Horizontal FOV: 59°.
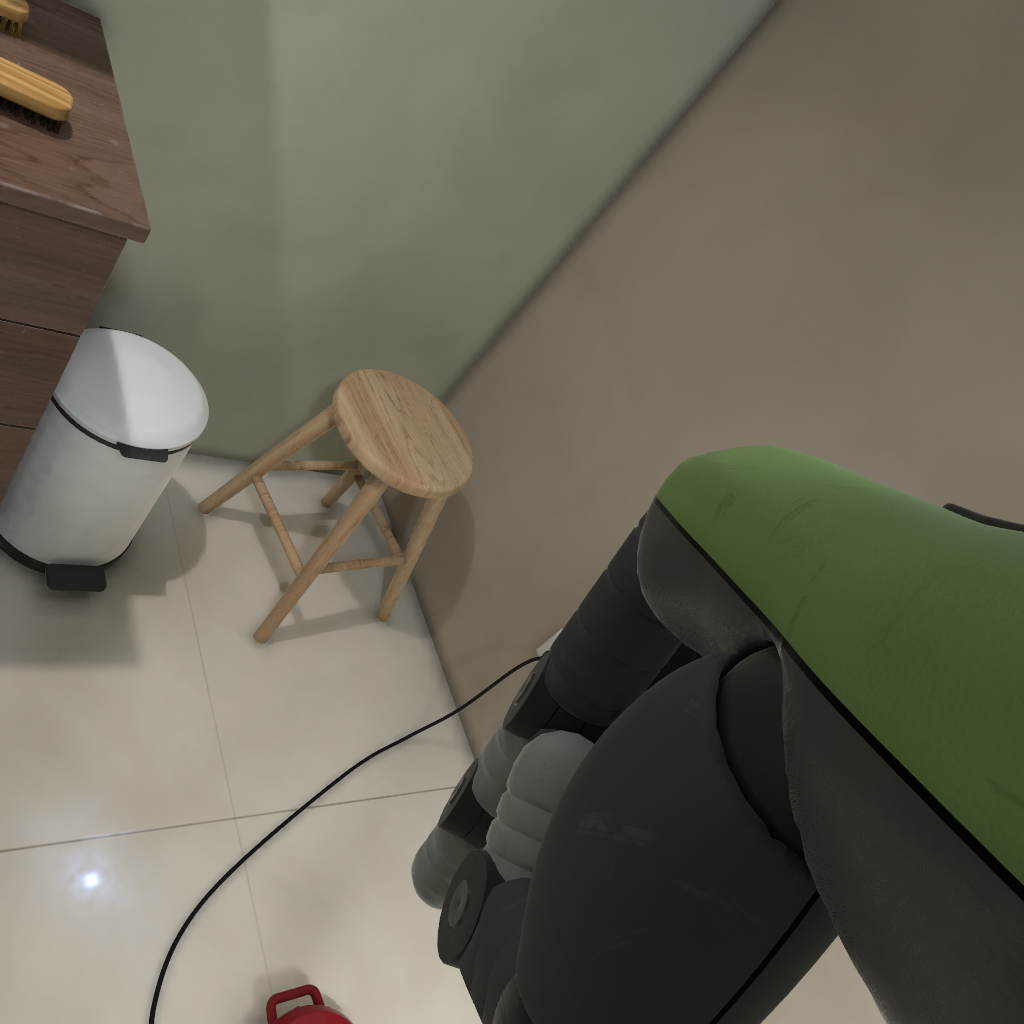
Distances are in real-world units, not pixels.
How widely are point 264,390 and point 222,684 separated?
59.5 cm

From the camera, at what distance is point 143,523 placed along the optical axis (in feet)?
5.711

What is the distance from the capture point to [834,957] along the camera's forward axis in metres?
1.299

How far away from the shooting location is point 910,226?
52.02 inches

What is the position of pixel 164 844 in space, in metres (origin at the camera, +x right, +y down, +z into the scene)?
(-0.533, 0.510, 1.399)

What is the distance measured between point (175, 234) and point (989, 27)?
1.247m

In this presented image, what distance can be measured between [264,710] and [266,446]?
2.013 feet

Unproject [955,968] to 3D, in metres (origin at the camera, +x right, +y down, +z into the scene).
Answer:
(0.029, 0.030, 0.060)

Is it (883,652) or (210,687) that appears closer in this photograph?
(883,652)

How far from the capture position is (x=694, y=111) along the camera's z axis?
64.23 inches

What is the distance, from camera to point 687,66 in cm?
156.9

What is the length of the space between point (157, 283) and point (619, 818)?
5.356ft

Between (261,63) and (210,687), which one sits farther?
(210,687)

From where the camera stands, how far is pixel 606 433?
1710 mm

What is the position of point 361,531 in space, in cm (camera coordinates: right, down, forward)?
(-34.7, 4.5, 210.2)

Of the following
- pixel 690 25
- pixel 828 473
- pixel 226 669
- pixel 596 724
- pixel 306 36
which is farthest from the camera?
pixel 226 669

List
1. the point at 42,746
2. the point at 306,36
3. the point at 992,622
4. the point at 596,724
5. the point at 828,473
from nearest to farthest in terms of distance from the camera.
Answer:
the point at 992,622 < the point at 828,473 < the point at 596,724 < the point at 306,36 < the point at 42,746

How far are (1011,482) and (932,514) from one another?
1254 mm

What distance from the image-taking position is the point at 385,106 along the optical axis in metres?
1.427

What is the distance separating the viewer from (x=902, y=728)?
67 millimetres

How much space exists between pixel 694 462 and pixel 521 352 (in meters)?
1.800

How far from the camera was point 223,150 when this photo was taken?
1390 millimetres

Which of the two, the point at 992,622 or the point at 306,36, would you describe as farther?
the point at 306,36
